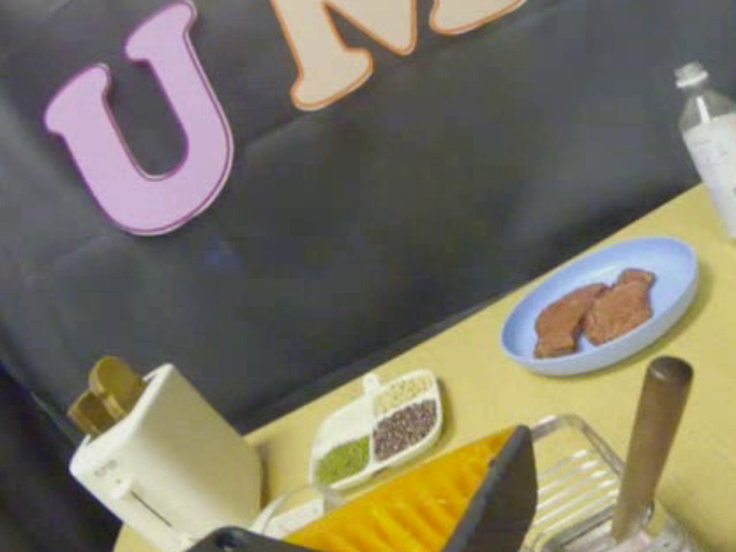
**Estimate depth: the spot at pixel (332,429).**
0.620 m

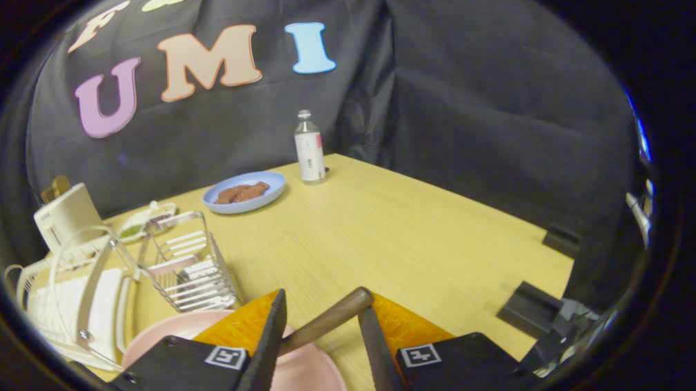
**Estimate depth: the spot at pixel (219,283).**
0.190 m

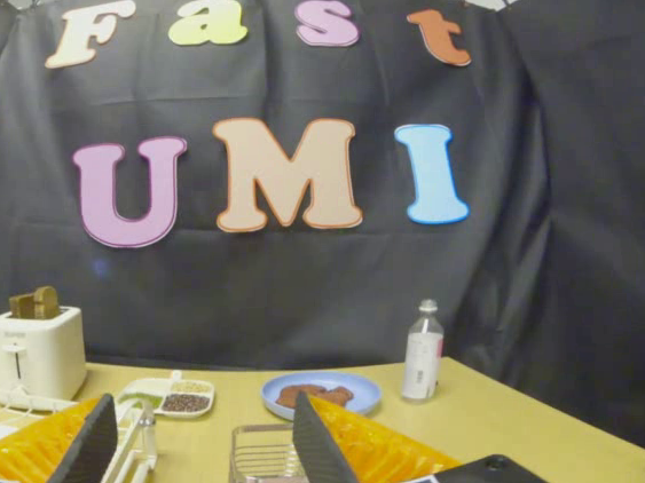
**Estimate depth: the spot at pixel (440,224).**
1.063 m

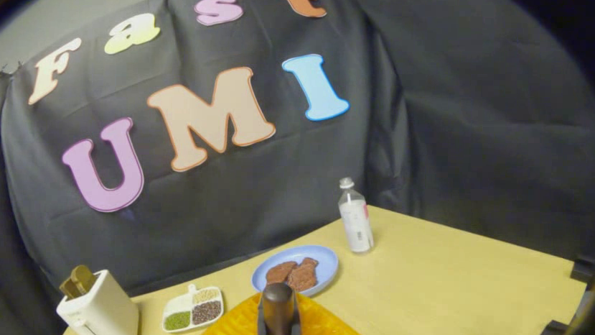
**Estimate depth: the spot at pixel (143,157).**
0.672 m

